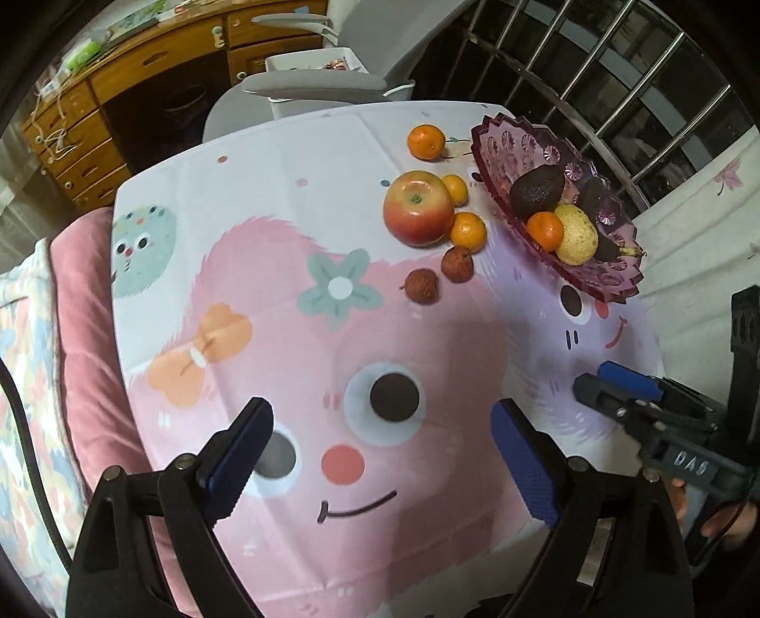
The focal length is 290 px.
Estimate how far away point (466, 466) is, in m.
0.228
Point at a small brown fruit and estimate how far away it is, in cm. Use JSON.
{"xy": [457, 266], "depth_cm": 25.4}
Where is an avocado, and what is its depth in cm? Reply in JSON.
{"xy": [536, 191], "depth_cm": 26.5}
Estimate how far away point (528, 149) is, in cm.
32.0
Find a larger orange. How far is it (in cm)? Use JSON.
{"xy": [426, 142], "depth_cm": 28.9}
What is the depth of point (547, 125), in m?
0.470
